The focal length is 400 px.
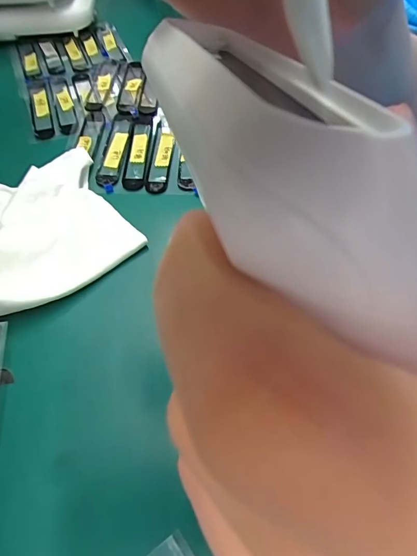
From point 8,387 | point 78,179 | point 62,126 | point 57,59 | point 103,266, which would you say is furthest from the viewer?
point 57,59

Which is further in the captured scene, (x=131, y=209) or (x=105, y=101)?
(x=105, y=101)

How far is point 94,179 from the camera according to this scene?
0.276 metres

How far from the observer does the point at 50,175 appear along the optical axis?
0.896ft

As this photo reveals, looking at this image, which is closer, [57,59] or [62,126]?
[62,126]

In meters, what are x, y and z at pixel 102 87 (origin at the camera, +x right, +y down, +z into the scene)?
(-0.088, -0.159, 0.334)

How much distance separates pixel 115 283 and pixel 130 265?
1.4 centimetres

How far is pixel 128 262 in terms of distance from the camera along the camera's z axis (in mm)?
239

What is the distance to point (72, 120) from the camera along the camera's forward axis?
31.2cm

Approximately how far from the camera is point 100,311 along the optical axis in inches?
8.93

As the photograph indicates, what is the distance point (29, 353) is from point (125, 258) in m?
0.074

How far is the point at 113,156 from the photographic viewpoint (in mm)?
289

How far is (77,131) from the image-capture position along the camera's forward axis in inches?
12.07

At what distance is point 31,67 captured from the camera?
0.352 meters

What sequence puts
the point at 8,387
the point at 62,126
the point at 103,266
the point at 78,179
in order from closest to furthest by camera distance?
the point at 8,387 → the point at 103,266 → the point at 78,179 → the point at 62,126

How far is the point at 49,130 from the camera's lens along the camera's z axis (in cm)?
30.5

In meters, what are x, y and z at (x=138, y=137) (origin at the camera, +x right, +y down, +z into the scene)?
(-0.053, -0.105, 0.299)

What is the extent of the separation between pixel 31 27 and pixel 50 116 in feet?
0.403

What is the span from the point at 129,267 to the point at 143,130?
0.128 meters

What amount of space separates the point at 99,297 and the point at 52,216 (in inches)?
2.52

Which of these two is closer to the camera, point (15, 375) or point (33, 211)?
point (15, 375)

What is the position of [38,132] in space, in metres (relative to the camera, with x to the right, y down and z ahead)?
(-0.130, -0.111, 0.303)

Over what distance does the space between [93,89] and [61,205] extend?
135 mm
